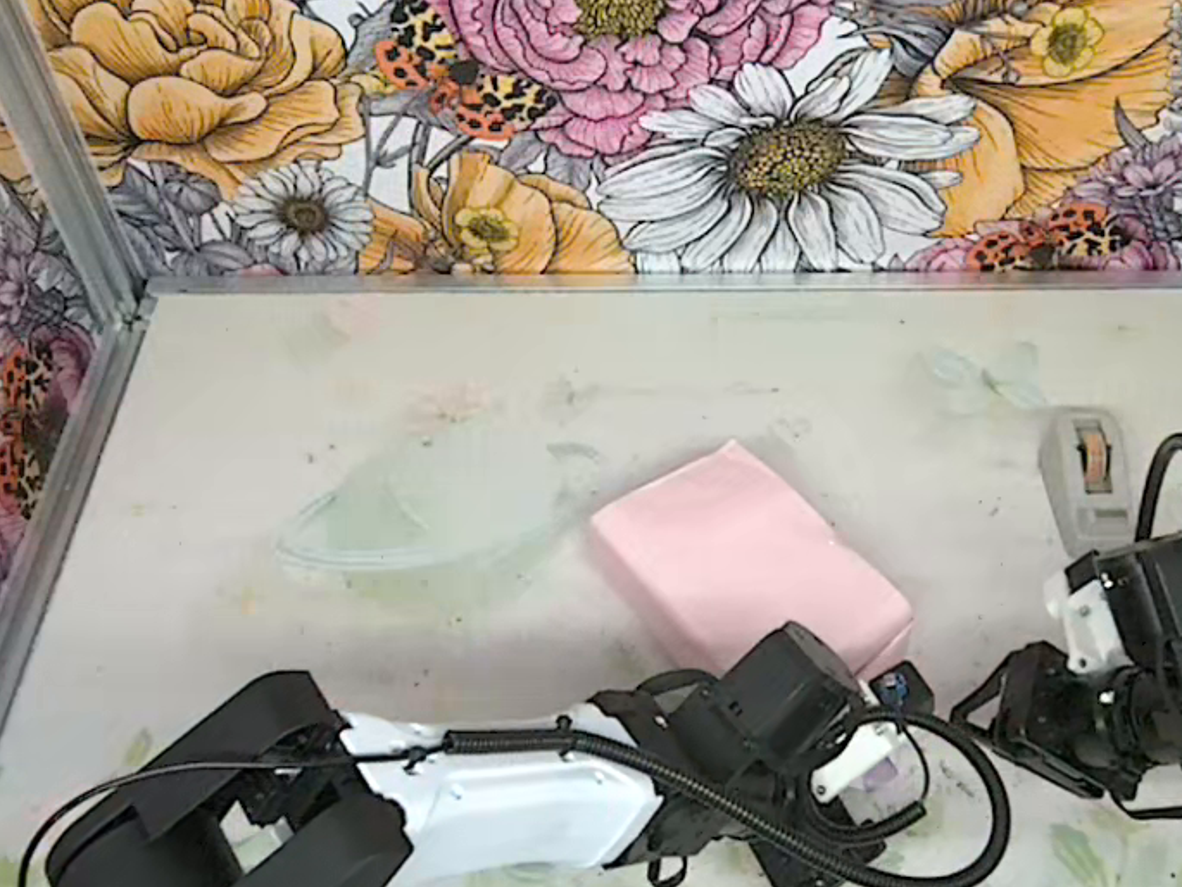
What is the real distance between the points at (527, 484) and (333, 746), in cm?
59.7
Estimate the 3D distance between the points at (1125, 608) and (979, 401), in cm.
44.1
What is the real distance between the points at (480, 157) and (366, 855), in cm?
81.8
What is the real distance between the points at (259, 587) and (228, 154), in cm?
40.8
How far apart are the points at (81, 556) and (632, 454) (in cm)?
45.2
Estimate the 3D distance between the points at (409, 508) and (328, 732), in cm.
56.8
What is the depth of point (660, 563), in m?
0.96
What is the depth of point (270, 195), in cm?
121.8
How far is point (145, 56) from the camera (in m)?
1.10
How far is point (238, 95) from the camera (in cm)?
113.4
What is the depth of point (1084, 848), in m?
0.90
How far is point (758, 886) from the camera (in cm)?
87.8
